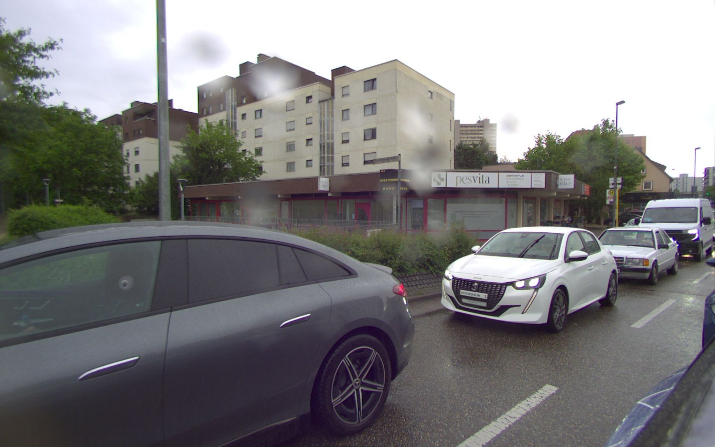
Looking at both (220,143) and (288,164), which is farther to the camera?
(288,164)

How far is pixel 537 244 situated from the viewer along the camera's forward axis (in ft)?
23.2

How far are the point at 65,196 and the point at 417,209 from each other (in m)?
35.4

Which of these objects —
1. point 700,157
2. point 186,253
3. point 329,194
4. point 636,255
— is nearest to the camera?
point 186,253

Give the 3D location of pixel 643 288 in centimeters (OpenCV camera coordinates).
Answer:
(670, 153, 851)

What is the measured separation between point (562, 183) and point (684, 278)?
44.5 feet

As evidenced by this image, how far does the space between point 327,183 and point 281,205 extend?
689 centimetres

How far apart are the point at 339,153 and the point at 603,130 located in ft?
98.8

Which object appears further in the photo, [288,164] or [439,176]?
[288,164]

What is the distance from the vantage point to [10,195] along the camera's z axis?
55905 mm

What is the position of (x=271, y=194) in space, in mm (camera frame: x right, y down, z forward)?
(-6604, -1965, 30119)

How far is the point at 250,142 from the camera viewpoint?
2229 inches

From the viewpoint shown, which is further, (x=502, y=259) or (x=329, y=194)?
(x=329, y=194)

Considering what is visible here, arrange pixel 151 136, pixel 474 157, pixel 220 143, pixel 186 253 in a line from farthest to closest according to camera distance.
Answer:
pixel 474 157 → pixel 151 136 → pixel 220 143 → pixel 186 253

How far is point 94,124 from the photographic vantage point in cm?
3788

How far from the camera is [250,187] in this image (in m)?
29.9

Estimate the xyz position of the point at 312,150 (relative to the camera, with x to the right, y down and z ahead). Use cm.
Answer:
(-525, -862, 4839)

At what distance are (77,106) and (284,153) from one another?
152 ft

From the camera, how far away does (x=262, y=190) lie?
2889cm

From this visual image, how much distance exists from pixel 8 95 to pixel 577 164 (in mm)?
47262

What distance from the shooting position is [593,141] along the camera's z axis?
4049 cm

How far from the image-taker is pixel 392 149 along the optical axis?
40670 mm

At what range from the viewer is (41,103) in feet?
21.9
